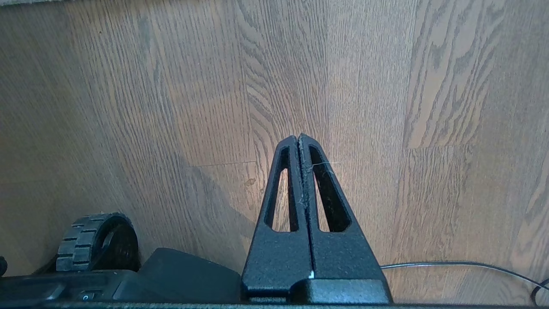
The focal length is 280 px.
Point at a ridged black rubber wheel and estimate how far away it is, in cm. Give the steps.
Pixel: (80, 245)
Endpoints: (71, 225), (100, 251)
Apparent size = sqrt((100 - 71)^2 + (251 - 225)^2) = 39 px
Physical size ≈ 6.4 cm
Distance from the camera = focal length * physical size / apparent size = 280 * 6.4 / 39 = 45.9 cm
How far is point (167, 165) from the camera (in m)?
0.482
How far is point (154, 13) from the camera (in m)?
0.385
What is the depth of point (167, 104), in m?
0.438
